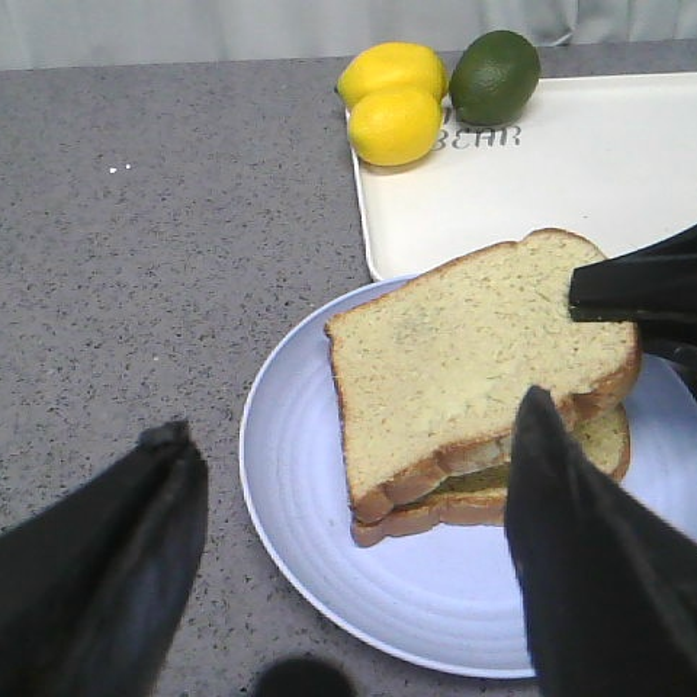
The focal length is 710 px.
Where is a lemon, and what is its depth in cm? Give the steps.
Location: (394, 124)
Endpoints: (347, 126), (439, 126)
Apparent size = 439 - 347 = 92 px
True size: about 6.8 cm
Distance from the camera = focal length * true size / apparent size = 710 * 6.8 / 92 = 52.5 cm
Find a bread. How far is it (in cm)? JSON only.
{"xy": [436, 359], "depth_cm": 32.6}
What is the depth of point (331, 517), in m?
0.336
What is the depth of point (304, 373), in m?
0.385
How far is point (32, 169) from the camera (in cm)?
55.5
